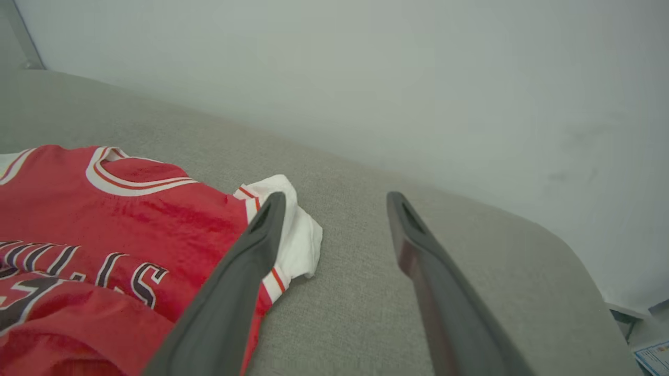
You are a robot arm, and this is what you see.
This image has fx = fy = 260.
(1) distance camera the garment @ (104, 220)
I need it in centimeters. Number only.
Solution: 23.6
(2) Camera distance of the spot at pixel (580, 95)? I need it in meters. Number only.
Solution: 0.417
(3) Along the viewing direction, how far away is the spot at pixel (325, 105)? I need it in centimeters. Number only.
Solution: 54.6
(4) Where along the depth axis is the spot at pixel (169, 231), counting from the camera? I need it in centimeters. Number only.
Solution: 23.9
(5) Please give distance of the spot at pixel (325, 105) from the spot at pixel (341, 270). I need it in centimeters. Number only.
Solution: 38.9
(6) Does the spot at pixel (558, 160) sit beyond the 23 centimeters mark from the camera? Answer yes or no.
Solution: yes
